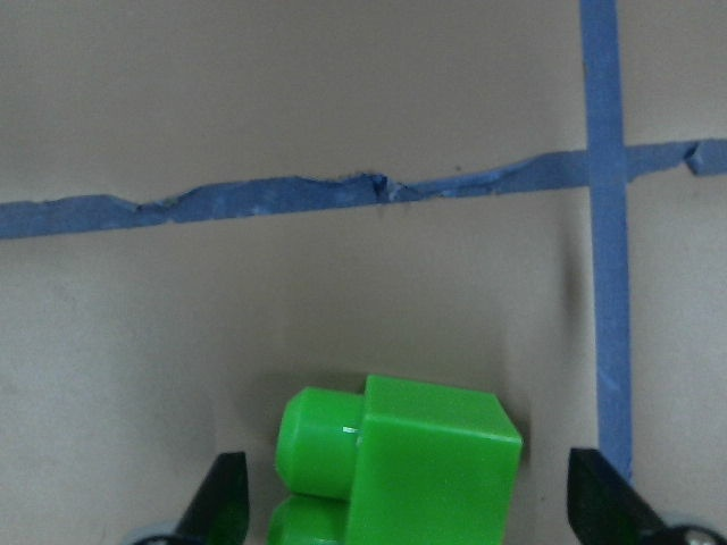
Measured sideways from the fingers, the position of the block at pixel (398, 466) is 4 mm to the left.
